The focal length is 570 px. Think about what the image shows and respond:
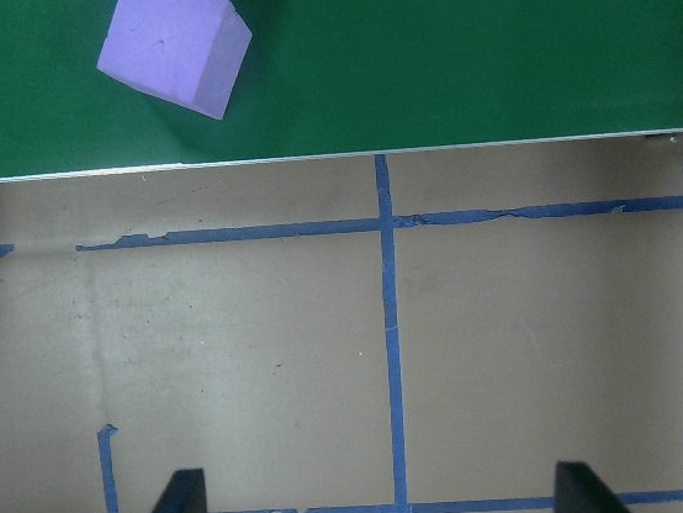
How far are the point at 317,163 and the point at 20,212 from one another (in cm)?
24.4

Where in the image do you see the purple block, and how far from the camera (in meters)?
(173,61), 0.321 meters

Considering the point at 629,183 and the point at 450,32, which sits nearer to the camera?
the point at 450,32

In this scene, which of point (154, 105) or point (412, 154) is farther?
point (412, 154)

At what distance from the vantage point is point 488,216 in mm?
449

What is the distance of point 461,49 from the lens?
36.7 centimetres

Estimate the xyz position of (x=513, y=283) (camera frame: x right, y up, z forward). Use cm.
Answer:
(13.7, -2.1, 45.4)

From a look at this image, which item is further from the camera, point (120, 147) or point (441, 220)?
point (441, 220)

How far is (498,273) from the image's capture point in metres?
0.454

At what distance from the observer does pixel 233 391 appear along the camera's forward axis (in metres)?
0.470

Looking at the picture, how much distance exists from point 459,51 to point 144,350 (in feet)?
1.090

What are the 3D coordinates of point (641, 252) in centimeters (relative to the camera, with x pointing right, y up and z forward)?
(23.5, 0.3, 44.9)

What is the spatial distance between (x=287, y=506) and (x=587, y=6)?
0.436 m

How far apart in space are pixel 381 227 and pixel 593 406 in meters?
0.226

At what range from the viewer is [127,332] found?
468 mm

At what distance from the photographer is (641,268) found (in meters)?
0.450

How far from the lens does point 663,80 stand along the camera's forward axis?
366 mm

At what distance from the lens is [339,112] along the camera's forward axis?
0.373 meters
